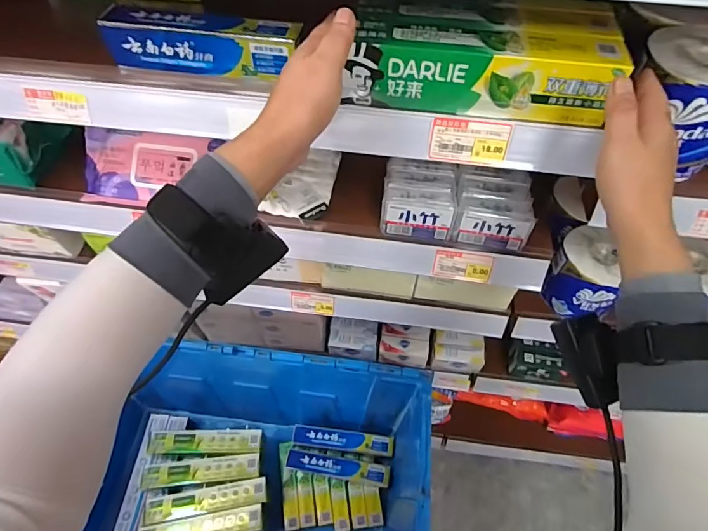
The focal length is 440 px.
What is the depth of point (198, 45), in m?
0.388
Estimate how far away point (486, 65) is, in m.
0.356
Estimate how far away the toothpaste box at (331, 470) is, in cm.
78.2
